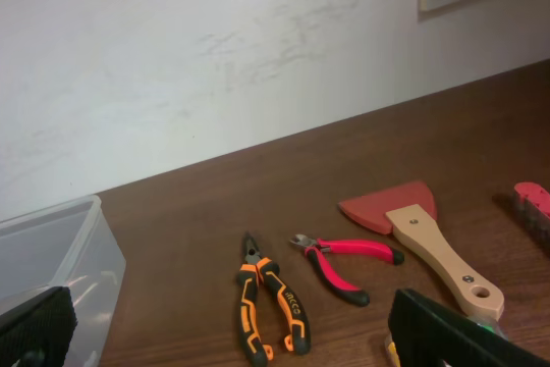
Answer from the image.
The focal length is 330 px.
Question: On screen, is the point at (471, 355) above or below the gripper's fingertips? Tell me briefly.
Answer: The point at (471, 355) appears below the gripper's fingertips in the shot.

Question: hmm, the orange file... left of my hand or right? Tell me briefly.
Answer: From what I can see, right.

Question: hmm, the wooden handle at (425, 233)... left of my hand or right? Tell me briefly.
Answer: From what I can see, right.

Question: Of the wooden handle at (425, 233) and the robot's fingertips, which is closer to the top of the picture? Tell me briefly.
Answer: The wooden handle at (425, 233) is closer to the top edge than the robot's fingertips.

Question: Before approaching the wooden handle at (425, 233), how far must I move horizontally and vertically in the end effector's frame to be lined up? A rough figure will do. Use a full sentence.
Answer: It's 176 mm to the right and 94 mm down in the gripper's frame.

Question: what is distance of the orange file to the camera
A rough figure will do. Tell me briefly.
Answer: Somewhere near 280 mm.

